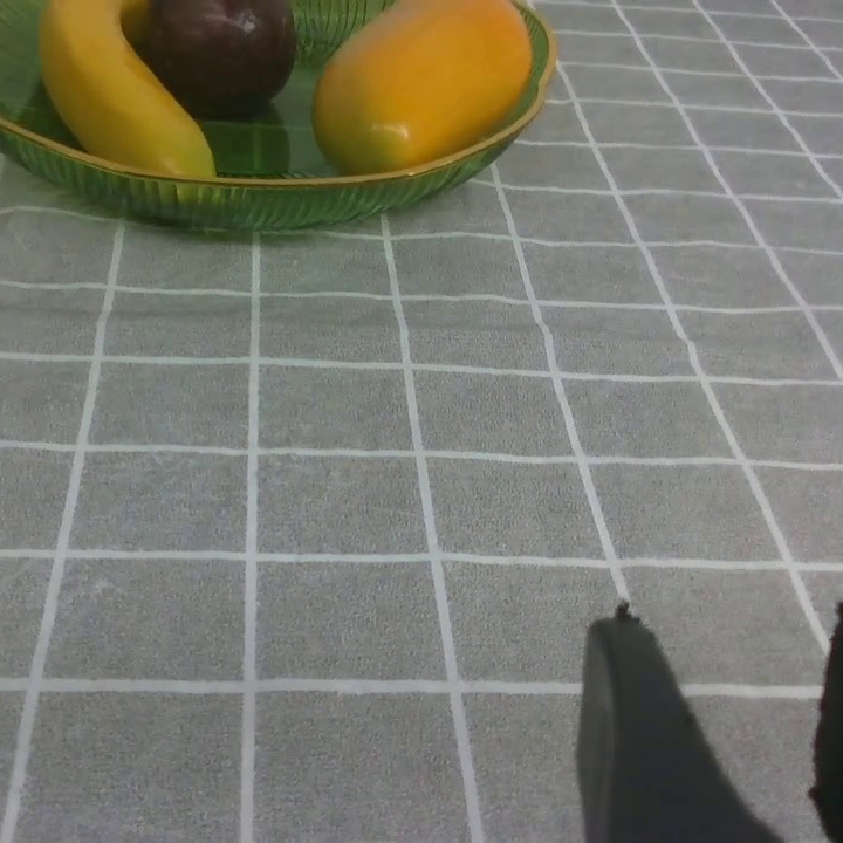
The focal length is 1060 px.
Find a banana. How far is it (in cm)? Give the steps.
Position in the image: (135, 130)
Opposite edges: (61, 118), (156, 77)
Apparent span = √((156 − 61)² + (118 − 77)²) = 103 px
Actual span ≈ 3.9 cm
Depth = focal length × actual span ÷ apparent span = 1060 × 3.9 ÷ 103 = 40.1 cm
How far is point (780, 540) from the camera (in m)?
0.30
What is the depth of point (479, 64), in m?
0.39
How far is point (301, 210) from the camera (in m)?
0.37
